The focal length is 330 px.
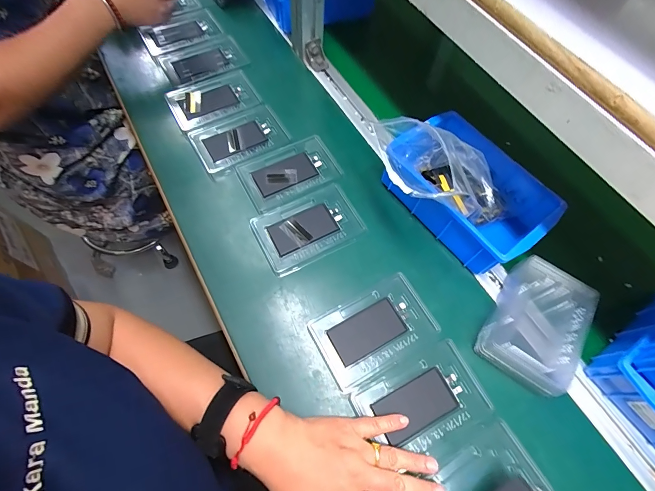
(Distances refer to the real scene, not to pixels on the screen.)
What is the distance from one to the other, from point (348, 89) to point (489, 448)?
21.08 inches

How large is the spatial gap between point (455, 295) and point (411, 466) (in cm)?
19.0

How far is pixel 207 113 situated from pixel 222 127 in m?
0.03

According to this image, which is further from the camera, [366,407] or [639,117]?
[366,407]

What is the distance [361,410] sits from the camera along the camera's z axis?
348 mm

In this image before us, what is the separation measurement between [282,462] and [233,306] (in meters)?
0.17

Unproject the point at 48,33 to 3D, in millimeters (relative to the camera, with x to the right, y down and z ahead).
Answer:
(-354, -269, 424)

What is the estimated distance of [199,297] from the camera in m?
1.16

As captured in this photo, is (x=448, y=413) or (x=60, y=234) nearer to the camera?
(x=448, y=413)

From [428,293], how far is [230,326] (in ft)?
0.78

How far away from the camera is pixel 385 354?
369mm

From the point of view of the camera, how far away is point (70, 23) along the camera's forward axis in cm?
43.2

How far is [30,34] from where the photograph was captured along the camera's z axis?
413mm

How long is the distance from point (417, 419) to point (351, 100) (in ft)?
1.55

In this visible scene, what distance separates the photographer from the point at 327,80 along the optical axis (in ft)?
1.86

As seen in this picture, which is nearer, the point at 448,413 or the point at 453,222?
the point at 448,413

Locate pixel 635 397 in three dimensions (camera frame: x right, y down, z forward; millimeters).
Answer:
(309, 153, 336)

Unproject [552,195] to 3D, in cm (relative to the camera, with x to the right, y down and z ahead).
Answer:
(27.9, -6.2, 41.4)

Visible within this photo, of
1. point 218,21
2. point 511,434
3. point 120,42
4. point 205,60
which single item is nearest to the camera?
point 511,434

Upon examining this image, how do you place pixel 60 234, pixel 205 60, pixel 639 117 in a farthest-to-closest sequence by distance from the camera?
pixel 60 234
pixel 205 60
pixel 639 117

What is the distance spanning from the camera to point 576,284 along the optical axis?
1.266ft

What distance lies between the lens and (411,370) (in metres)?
0.36

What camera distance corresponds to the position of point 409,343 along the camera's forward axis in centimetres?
37.4
